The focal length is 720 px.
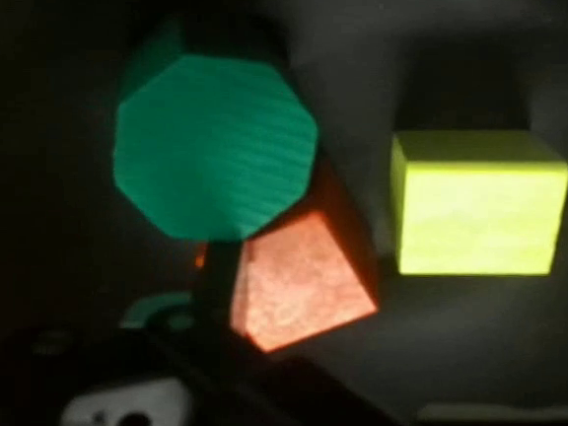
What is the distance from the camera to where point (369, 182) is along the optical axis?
0.184 m

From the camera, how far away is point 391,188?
18.1cm

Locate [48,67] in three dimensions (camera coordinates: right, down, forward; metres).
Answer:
(-0.046, -0.029, 0.142)

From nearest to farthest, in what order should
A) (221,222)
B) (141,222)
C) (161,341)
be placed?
(161,341) → (221,222) → (141,222)

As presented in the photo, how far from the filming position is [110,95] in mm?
160

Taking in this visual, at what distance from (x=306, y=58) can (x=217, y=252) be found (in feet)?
0.171

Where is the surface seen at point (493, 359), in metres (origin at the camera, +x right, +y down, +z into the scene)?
(0.056, 0.039, 0.193)

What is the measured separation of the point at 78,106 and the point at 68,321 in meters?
0.053

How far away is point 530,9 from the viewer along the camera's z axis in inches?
5.94

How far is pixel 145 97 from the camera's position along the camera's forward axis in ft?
0.413

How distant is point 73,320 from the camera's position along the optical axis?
0.175m

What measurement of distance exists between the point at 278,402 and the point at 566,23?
0.106 m

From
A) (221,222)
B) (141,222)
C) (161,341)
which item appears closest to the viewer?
(161,341)

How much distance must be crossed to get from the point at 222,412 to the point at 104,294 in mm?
89

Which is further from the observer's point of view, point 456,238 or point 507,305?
point 507,305

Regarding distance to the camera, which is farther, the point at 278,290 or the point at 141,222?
the point at 141,222

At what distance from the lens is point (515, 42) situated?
0.521 feet

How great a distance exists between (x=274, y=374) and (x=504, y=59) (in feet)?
0.331

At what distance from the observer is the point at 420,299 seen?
7.83 inches

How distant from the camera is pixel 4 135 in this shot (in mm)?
146

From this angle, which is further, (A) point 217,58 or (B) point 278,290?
(B) point 278,290

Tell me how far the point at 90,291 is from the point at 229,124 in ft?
0.226

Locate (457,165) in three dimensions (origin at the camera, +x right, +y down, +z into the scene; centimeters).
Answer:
(3.6, -1.0, 15.0)
